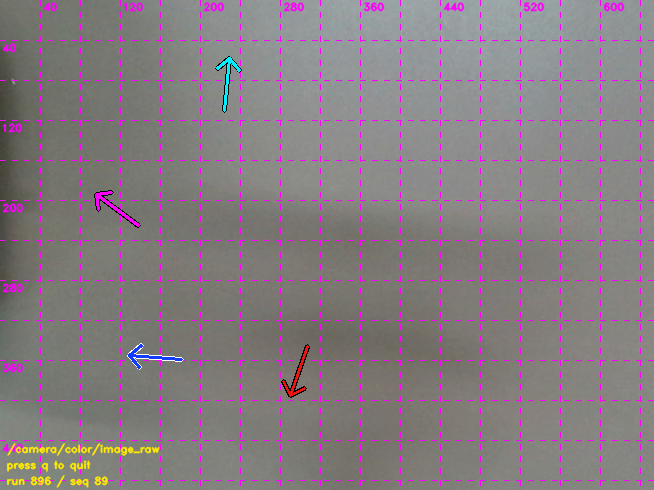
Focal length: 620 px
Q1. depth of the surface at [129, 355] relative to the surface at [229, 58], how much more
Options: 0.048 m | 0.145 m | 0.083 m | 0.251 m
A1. 0.083 m

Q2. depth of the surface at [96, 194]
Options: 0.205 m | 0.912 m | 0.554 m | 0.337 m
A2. 0.554 m

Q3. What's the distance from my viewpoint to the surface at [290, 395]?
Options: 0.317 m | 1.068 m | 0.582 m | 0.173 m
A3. 0.582 m

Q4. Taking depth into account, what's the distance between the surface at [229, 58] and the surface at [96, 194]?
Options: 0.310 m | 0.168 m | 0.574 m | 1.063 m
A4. 0.168 m

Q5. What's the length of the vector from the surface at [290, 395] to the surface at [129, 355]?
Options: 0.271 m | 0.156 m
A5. 0.156 m

